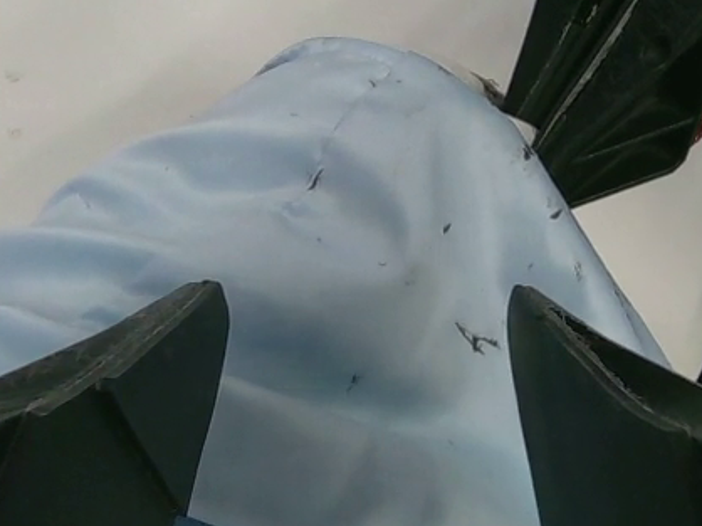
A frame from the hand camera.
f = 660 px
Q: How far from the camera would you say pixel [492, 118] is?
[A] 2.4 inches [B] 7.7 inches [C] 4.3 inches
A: [B] 7.7 inches
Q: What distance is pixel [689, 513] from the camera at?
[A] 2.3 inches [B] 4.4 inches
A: [A] 2.3 inches
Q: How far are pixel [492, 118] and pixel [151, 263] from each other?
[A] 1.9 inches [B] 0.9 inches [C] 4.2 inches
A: [C] 4.2 inches
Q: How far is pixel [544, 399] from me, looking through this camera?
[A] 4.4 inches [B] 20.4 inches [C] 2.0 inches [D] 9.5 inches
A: [A] 4.4 inches
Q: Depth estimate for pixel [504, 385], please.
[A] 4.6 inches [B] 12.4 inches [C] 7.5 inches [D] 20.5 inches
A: [C] 7.5 inches
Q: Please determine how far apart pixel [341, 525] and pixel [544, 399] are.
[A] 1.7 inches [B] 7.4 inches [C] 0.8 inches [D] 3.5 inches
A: [D] 3.5 inches
